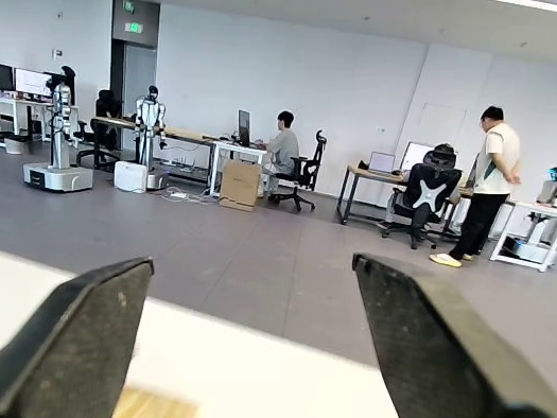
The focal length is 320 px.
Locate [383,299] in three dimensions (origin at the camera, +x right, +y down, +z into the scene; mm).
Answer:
(26, 23, 80)

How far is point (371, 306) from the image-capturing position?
0.285 feet

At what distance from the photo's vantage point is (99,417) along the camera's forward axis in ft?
0.210

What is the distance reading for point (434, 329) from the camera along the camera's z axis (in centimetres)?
6.4

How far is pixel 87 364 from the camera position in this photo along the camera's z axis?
0.199 feet

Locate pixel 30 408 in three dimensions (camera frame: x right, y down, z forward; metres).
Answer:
(-0.037, 0.030, 0.044)

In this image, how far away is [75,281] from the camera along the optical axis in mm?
67

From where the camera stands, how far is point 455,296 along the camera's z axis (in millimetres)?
67

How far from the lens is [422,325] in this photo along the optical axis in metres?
0.067

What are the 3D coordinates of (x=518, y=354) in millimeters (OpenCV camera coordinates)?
(44, 27, 60)

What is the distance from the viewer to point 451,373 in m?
0.061

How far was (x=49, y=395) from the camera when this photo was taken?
0.049 m
